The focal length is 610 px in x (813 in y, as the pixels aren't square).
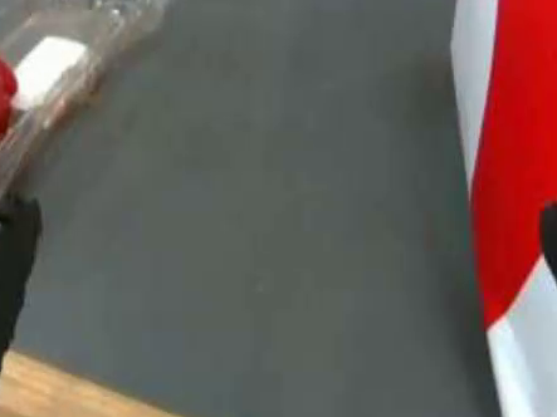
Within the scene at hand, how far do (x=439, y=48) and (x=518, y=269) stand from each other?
0.255 meters

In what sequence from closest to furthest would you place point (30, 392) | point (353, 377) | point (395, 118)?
1. point (30, 392)
2. point (353, 377)
3. point (395, 118)

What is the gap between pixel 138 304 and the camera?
0.245 meters

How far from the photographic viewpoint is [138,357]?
0.752 ft

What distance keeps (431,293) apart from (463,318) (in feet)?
0.053

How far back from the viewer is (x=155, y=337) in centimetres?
23.6

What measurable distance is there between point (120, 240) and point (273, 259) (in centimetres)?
6.9

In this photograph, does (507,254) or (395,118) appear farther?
(395,118)

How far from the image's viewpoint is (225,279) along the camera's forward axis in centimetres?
26.3

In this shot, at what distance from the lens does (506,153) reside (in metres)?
0.226

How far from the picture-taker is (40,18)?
364 millimetres

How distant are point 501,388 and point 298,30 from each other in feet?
0.830

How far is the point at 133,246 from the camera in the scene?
26.4cm

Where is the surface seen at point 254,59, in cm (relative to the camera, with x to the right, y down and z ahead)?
(-1.6, -7.1, 38.9)

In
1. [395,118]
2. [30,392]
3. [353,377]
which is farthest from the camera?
[395,118]

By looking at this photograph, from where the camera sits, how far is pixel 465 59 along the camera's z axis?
11.26 inches

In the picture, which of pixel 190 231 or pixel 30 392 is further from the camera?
pixel 190 231

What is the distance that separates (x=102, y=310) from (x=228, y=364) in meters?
0.053

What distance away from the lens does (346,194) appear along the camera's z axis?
0.318m

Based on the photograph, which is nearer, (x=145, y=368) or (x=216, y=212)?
(x=145, y=368)

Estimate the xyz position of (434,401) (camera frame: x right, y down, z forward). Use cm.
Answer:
(6.1, 5.8, 24.4)

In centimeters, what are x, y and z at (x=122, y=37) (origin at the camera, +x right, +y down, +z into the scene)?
(-8.7, -7.2, 33.5)

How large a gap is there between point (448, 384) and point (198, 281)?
10.8cm
